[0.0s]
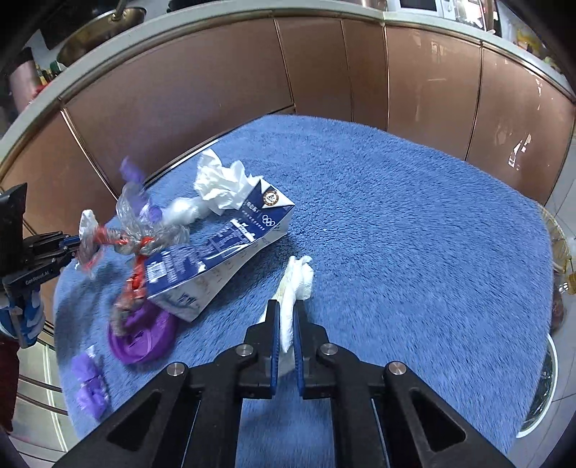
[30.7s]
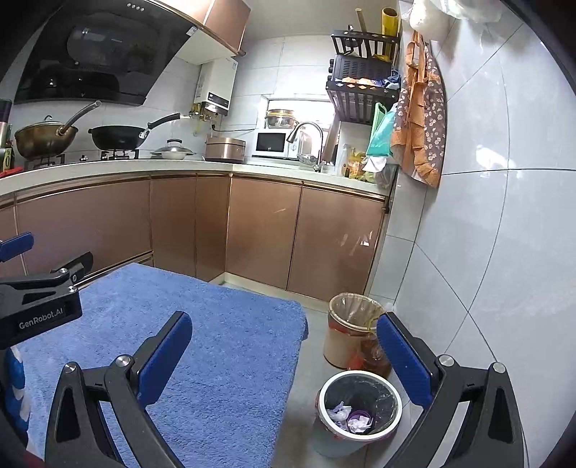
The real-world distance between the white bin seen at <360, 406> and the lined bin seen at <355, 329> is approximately 12in.
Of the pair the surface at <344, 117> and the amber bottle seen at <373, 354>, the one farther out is the surface at <344, 117>.
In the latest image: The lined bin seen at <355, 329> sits 31in from the camera.
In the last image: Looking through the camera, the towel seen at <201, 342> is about 15in away.
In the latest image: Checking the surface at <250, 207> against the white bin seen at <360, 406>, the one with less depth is the white bin seen at <360, 406>.
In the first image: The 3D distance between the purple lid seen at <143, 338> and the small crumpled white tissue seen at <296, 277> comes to 6in.
